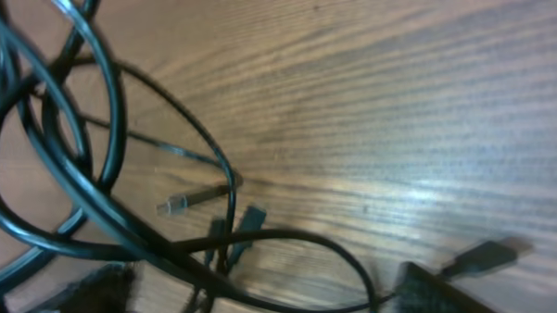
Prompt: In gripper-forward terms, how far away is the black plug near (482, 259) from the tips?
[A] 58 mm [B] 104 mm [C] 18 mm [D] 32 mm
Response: A

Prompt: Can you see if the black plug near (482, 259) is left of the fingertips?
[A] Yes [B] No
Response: B

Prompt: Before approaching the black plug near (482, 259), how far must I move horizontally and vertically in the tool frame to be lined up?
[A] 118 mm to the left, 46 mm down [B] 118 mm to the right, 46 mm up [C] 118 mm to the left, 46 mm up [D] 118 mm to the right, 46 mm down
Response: D

